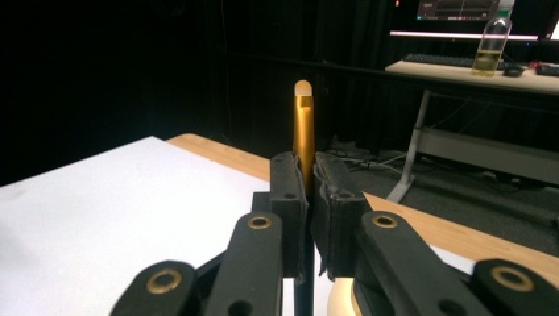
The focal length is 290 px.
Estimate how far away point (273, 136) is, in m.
1.76
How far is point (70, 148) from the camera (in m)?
1.16
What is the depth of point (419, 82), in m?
0.98
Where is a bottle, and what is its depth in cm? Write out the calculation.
Position in the image: (500, 24)
Edge pixels: (481, 39), (503, 46)
Size in the image = √((503 - 481)² + (46 - 39)²) = 23 px
Real size ≈ 7.6 cm
Distance from the camera = focal length · real size / size in the image = 290 · 7.6 / 23 = 95.8 cm
